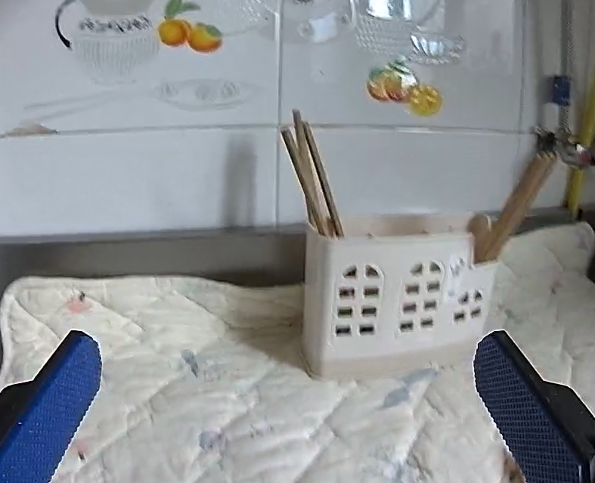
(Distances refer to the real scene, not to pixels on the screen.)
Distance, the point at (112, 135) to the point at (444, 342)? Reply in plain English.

The real-world distance between the point at (112, 135) and the point at (444, 342) is approximately 15.6 inches.

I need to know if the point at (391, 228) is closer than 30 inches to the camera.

yes

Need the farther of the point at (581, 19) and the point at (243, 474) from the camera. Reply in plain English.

Between the point at (581, 19) and the point at (243, 474), the greater distance from the camera belongs to the point at (581, 19).

